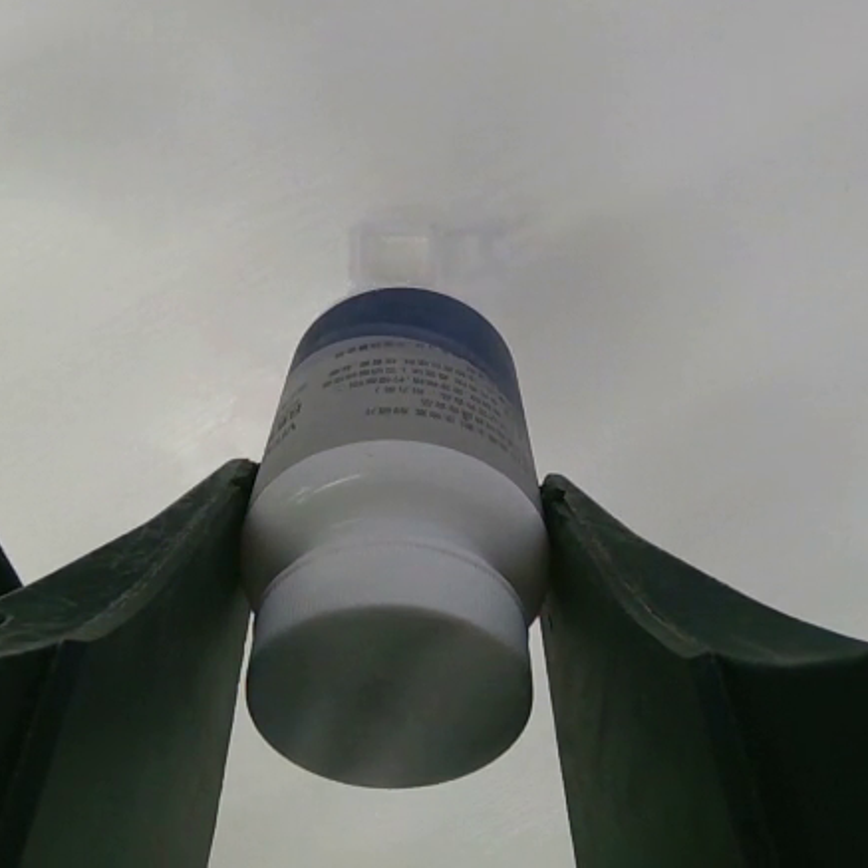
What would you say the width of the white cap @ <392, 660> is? 3.6 cm
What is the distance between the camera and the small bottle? 10.1 cm
